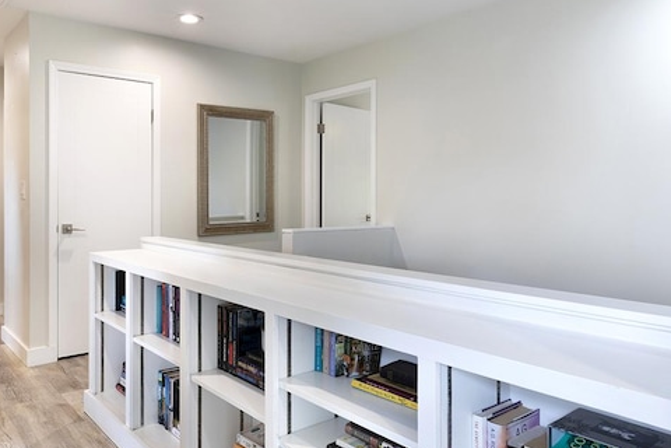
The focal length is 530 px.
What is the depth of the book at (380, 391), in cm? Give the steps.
Endpoints: (352, 378), (417, 403)
Real span ≈ 17.5 cm
Apparent span = √((417 - 352)² + (403 - 378)²) = 70 px
Depth = focal length × real span / apparent span = 530 × 17.5 / 70 = 132.5 cm
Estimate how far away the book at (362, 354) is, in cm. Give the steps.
Endpoints: (353, 338), (353, 376)
Real span ≈ 10.8 cm
Apparent span = 376 - 338 = 38 px
Depth = focal length × real span / apparent span = 530 × 10.8 / 38 = 150.6 cm
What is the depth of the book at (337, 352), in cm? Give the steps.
Endpoints: (335, 333), (338, 376)
Real span ≈ 12.3 cm
Apparent span = √((338 - 335)² + (376 - 333)²) = 43 px
Depth = focal length × real span / apparent span = 530 × 12.3 / 43 = 151.6 cm
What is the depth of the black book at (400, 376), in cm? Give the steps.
Endpoints: (379, 370), (417, 382)
Real span ≈ 10.4 cm
Apparent span = √((417 - 379)² + (382 - 370)²) = 40 px
Depth = focal length × real span / apparent span = 530 × 10.4 / 40 = 137.8 cm
